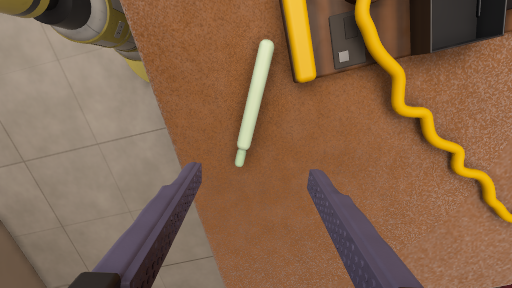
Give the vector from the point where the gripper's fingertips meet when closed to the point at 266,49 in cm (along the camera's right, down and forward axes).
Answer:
(1.8, -18.0, 19.3)

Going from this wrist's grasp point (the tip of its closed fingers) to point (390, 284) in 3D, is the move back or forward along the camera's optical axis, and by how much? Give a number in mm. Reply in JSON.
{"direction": "back", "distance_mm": 93}

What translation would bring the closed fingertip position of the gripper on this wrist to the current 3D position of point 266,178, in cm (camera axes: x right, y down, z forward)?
(2.3, 4.8, 29.0)

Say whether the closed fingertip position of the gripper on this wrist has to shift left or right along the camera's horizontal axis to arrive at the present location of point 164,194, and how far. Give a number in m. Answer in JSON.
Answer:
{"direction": "left", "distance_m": 0.048}

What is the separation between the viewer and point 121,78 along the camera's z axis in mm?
1108

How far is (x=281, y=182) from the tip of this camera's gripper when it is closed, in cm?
30.4

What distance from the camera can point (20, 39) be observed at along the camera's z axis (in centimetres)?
105.0

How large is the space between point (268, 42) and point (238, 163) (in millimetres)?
222

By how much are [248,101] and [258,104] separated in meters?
0.02

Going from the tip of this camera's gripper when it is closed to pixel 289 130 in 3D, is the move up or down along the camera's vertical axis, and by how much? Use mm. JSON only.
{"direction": "up", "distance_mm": 51}

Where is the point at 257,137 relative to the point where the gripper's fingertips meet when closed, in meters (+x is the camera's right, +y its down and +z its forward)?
(0.003, -0.037, 0.264)

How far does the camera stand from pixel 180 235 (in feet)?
4.57

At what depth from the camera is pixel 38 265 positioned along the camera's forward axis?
145.1 centimetres

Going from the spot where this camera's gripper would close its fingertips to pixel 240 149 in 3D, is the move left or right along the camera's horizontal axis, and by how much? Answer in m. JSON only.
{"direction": "left", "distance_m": 0.029}

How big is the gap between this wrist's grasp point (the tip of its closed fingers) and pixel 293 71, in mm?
274

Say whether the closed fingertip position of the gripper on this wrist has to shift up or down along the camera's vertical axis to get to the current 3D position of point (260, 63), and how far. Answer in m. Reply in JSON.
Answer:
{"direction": "up", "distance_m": 0.160}

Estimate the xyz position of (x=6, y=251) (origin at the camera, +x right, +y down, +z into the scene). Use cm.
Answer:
(-153.1, 65.9, 133.5)

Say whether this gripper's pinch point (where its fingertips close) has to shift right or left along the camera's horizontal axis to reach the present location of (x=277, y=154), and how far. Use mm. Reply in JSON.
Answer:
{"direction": "right", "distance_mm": 44}

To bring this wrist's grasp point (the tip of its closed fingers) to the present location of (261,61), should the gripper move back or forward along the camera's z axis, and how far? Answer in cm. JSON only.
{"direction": "forward", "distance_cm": 19.8}
